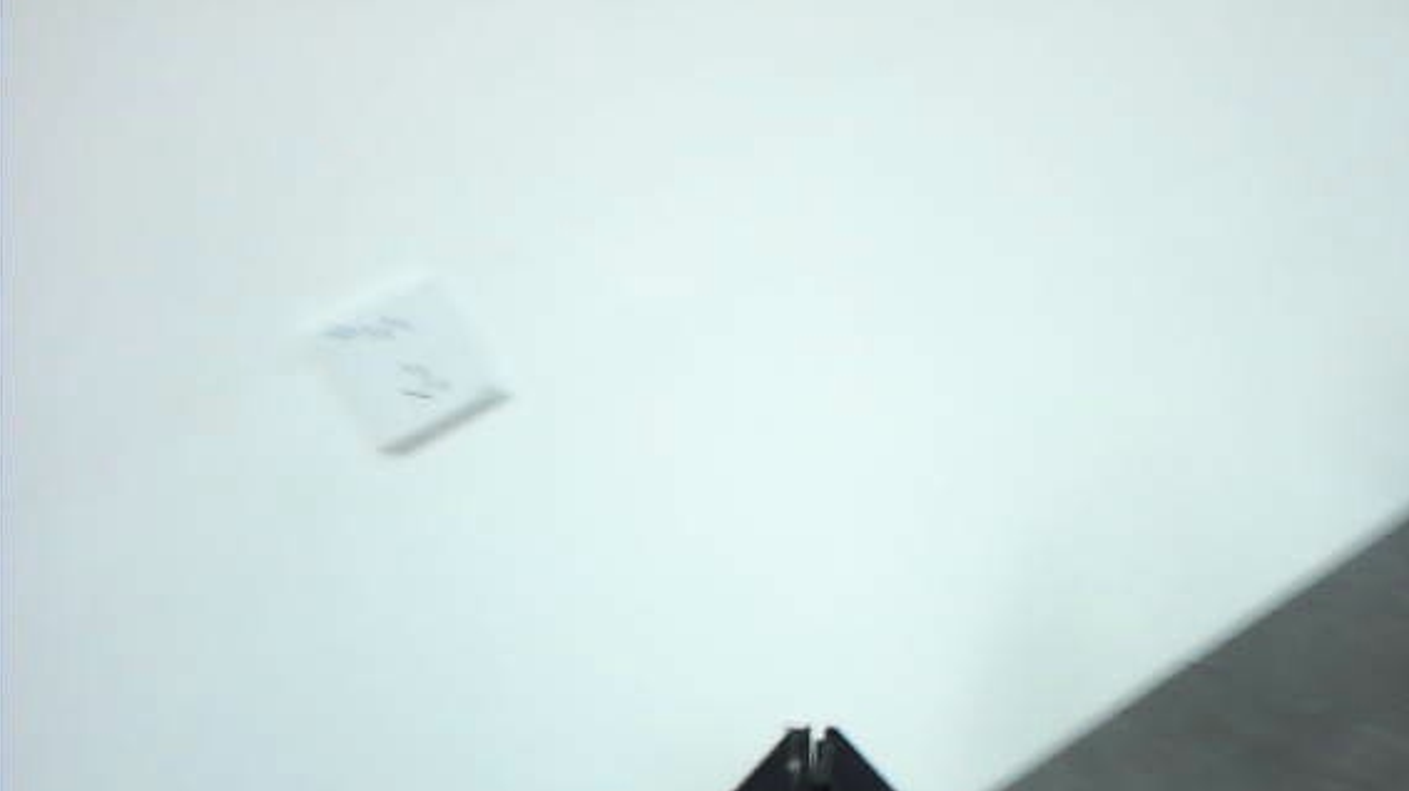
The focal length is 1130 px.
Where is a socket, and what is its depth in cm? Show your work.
Location: (404, 366)
Edge pixels: (365, 297), (450, 432)
Size in pixels = sqrt((450 - 365)^2 + (432 - 297)^2) = 160 px
Real size ≈ 9.8 cm
Depth = focal length * real size / size in pixels = 1130 * 9.8 / 160 = 69.2 cm
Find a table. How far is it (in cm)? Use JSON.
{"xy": [1343, 784], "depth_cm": 75.4}
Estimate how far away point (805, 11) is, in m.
0.76
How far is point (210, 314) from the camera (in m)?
0.69
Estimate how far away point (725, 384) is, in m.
0.80
